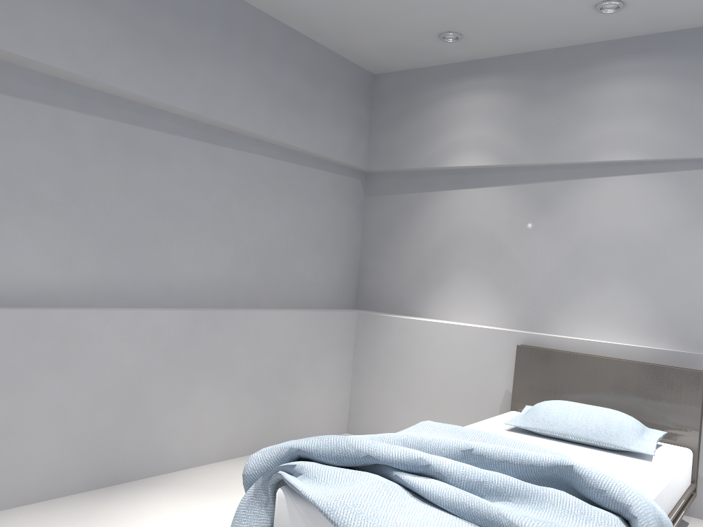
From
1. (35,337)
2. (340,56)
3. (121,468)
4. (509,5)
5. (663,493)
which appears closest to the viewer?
(663,493)

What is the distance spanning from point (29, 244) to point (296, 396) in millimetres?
1947

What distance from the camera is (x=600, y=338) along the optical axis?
3733 mm

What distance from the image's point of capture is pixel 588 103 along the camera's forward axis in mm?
3801

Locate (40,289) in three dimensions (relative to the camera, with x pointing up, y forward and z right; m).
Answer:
(-0.13, 2.90, -1.48)

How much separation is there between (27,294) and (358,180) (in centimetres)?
264

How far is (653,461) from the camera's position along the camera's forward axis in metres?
2.85

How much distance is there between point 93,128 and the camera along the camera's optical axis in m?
3.06

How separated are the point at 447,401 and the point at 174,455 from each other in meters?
1.80

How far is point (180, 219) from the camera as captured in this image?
11.5 ft

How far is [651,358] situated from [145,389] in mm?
2835

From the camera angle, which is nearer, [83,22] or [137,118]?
[83,22]

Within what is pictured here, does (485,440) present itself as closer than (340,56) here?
Yes

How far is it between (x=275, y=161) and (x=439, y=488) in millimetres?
2650

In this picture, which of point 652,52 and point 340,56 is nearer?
point 652,52

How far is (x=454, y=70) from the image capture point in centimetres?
436

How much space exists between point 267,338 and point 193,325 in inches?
22.6

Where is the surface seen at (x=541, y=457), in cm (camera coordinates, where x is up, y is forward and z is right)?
(-69, 217, 68)

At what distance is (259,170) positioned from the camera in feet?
13.0

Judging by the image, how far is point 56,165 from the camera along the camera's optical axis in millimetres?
2922

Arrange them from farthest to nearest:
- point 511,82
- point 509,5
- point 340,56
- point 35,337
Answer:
1. point 340,56
2. point 511,82
3. point 509,5
4. point 35,337

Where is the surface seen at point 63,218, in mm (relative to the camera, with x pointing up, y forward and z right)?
(219, 2963, -1402)

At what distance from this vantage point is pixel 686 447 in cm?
321
